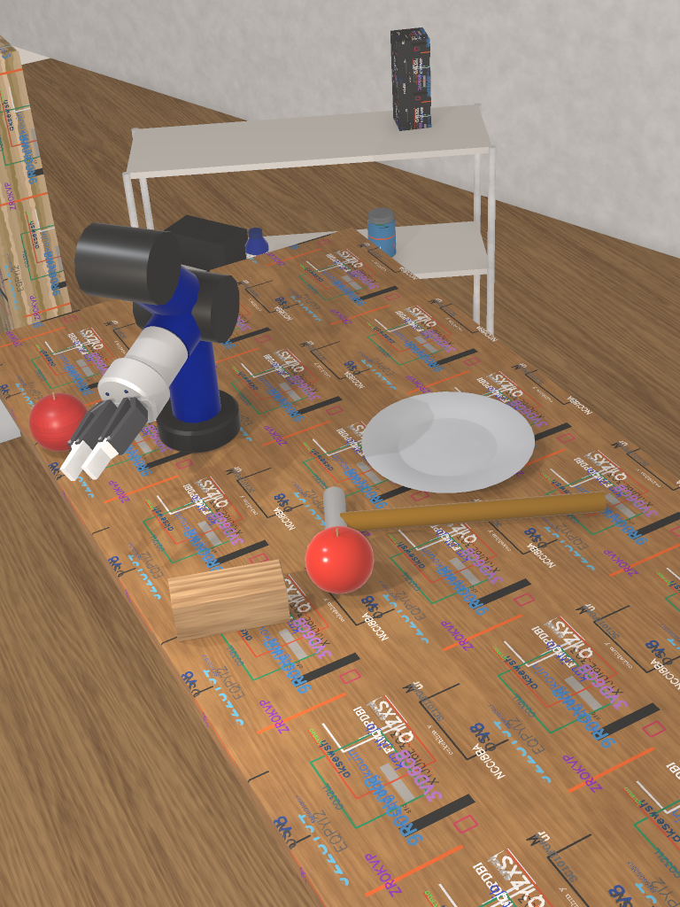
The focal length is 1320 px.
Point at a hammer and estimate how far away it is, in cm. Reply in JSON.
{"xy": [458, 511], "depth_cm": 158.5}
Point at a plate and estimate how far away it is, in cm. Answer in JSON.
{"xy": [448, 442], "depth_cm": 173.0}
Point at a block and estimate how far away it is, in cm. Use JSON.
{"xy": [228, 600], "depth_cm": 144.2}
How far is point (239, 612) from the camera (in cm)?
145.6
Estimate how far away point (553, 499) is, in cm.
158.9
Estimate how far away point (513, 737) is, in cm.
132.6
